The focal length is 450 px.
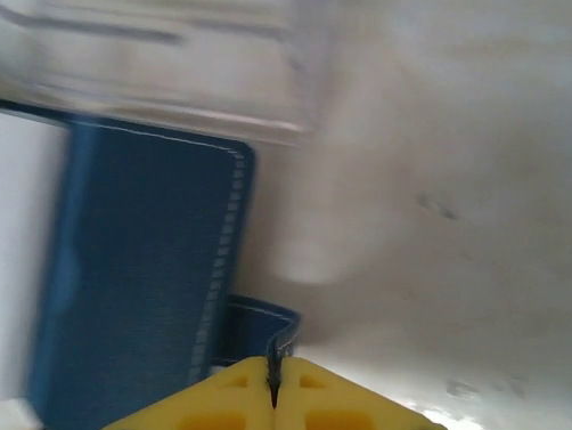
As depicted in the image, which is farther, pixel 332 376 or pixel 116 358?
pixel 116 358

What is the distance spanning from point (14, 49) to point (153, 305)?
10.8 cm

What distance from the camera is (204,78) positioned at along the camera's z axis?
14.4 centimetres

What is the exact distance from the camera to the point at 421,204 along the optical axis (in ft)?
0.433

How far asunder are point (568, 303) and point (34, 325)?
0.164m

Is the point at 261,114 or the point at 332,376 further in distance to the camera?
the point at 261,114

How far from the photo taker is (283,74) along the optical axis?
0.454 ft

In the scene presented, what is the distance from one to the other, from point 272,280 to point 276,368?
0.058m

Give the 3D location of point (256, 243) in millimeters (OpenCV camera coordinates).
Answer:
(-9, 9, 142)

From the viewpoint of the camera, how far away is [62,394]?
0.464ft

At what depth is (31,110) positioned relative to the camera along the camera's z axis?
0.155 m

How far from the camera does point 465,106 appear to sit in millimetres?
129

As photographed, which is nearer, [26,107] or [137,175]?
[137,175]

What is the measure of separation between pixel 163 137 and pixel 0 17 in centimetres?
8.9

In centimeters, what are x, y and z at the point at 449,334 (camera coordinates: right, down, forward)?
(4.8, 3.5, 13.2)

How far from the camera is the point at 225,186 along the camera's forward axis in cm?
12.6

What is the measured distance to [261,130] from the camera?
141 mm
